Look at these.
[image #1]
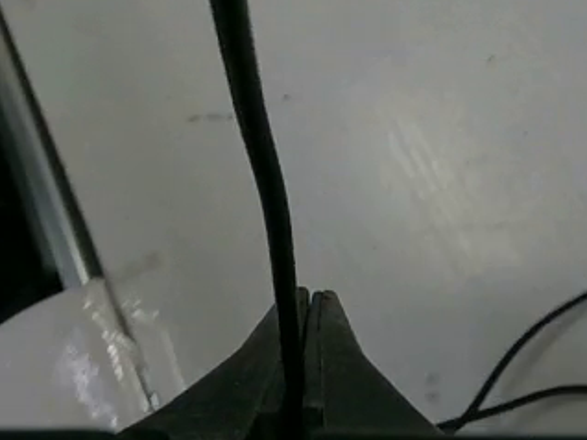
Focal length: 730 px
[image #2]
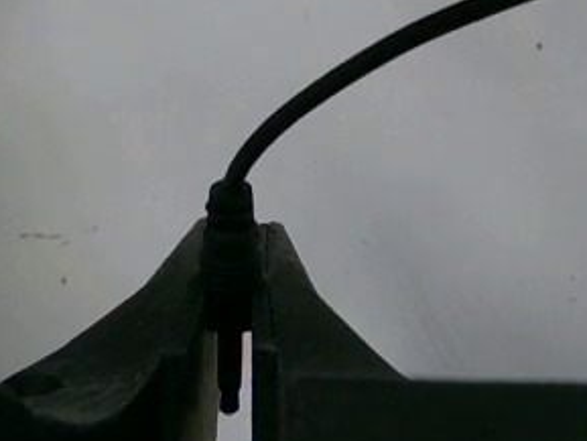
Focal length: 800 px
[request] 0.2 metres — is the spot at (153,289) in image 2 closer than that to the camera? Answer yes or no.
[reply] yes
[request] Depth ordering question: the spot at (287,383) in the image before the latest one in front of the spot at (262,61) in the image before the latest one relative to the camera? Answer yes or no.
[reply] yes
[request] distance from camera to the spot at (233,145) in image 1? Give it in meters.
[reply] 0.270 metres
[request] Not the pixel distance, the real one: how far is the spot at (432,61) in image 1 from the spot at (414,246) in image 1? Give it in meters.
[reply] 0.069 metres
